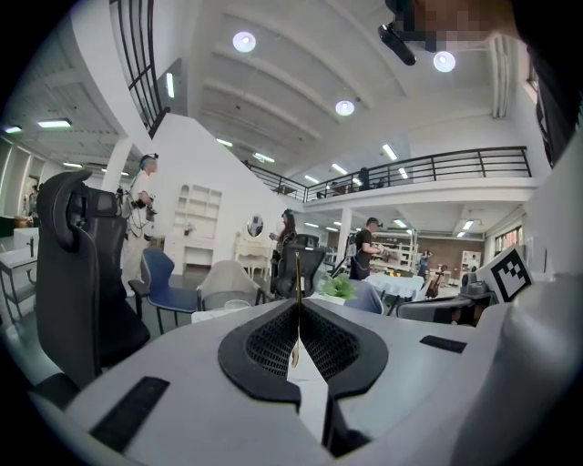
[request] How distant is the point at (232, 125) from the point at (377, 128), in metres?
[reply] Around 5.96 metres, point to point.
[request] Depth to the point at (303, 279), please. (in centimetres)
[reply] The camera is 154 centimetres from the point at (303, 279).
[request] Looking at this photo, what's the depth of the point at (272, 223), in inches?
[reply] 149 inches.
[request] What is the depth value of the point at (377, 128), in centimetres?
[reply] Approximately 365 centimetres.
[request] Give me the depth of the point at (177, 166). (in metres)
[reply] The point at (177, 166) sits about 2.28 metres away.
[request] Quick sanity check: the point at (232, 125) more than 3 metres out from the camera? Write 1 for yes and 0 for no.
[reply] 1
